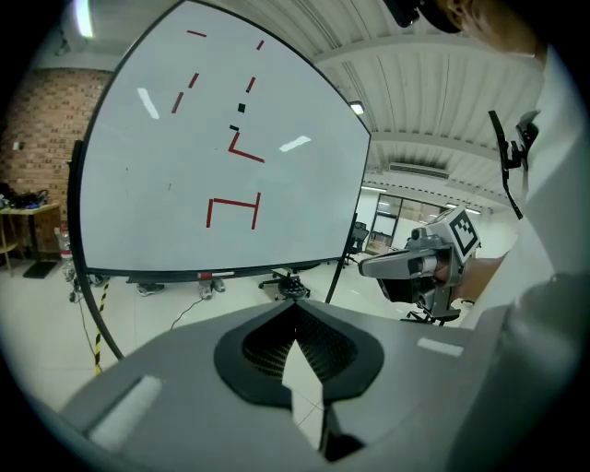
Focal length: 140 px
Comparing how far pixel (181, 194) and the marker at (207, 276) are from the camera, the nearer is pixel (181, 194).
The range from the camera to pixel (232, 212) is 39.3 cm.
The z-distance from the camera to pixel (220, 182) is 34.6 cm.
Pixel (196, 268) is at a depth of 36.2 cm.
